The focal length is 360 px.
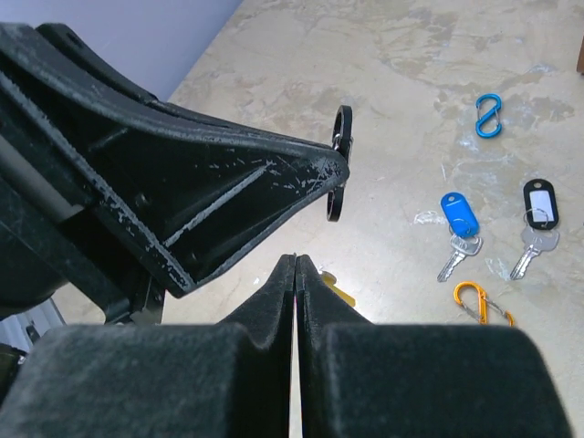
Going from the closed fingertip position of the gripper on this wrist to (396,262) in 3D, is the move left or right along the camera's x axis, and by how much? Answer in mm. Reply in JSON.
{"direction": "right", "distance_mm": 95}

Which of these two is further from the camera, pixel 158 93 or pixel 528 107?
pixel 158 93

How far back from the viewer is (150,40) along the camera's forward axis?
25.13 inches

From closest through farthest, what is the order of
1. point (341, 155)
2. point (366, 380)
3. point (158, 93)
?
point (366, 380), point (341, 155), point (158, 93)

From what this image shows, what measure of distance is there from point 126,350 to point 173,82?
0.757 m

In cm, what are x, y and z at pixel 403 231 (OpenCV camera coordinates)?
(10.3, 0.7, 34.9)

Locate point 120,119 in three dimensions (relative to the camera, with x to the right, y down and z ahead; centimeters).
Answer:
(-5.4, -3.1, 10.8)

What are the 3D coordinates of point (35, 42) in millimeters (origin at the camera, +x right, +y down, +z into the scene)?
(-75, -51, 100)

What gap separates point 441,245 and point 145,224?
0.276 meters

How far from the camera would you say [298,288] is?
10.5cm

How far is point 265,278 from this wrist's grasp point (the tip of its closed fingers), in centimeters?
25.9

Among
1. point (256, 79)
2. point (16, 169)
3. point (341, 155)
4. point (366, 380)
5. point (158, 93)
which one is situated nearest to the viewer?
point (366, 380)

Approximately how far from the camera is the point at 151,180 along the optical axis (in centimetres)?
12.9

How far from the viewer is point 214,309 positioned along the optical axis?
1.366 ft

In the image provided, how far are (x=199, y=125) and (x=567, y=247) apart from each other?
297 millimetres

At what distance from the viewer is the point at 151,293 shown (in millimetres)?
127

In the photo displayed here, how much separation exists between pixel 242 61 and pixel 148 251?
0.558m

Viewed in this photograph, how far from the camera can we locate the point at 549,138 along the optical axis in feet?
1.052

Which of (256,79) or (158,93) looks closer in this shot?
(256,79)

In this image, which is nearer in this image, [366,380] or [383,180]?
[366,380]

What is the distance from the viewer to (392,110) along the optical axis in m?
0.415

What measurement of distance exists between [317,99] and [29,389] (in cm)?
48.8

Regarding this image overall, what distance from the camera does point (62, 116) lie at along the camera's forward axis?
0.345ft

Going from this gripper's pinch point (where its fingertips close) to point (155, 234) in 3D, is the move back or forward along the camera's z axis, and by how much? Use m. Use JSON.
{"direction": "back", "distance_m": 0.024}

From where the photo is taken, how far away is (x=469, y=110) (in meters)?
0.369

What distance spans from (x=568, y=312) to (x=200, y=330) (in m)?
0.317

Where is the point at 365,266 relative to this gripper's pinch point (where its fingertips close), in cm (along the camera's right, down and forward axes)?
(6.7, 2.7, 20.3)
